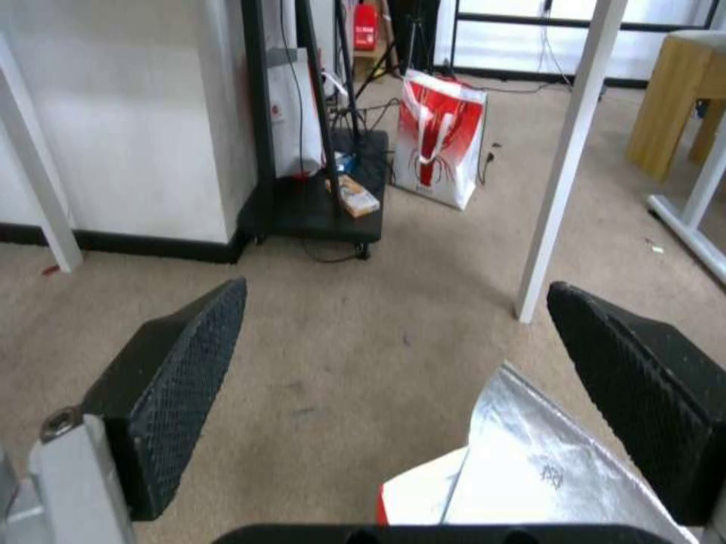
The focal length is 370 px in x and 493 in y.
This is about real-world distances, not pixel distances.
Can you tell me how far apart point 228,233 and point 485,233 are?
0.798 meters

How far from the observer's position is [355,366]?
0.804m

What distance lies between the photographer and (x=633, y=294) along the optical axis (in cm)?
101.4

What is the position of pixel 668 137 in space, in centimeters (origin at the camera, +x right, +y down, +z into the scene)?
(127.4, -43.4, 152.2)

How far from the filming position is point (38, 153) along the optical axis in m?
0.871

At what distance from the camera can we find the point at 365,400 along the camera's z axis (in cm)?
74.6

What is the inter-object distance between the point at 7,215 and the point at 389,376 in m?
1.124

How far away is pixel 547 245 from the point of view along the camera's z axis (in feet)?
2.686

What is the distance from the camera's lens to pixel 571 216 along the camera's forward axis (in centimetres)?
130.7

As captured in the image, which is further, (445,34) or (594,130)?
(445,34)

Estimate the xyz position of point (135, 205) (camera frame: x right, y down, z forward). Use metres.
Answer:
(-0.616, -0.139, 0.974)

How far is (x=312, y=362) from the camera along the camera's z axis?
805mm

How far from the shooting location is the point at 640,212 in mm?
1360

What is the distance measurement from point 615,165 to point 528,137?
15.78 inches

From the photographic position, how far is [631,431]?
89mm

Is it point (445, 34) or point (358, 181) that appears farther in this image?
point (445, 34)

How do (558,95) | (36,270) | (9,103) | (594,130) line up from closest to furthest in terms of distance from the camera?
1. (9,103)
2. (36,270)
3. (594,130)
4. (558,95)

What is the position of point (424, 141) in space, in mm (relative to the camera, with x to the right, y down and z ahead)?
(202, -340, 1245)

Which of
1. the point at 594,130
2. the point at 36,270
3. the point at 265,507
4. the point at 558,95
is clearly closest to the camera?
the point at 265,507

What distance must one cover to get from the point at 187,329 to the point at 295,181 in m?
1.160

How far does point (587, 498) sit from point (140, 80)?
1.002 m

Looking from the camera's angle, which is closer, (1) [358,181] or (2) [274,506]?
(2) [274,506]

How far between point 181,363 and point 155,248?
43.24 inches
